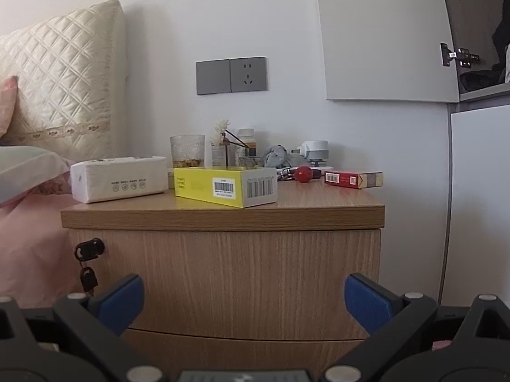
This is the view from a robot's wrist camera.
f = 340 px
> Which side should I shove the red box at pixel (336, 179) from, left or right, so it slides out of the frame across the more distant side edge?
A. left B. right
B
> Does the left side of the frame lie nearer to the red box at pixel (336, 179) than the right side does?
A. no B. yes
A
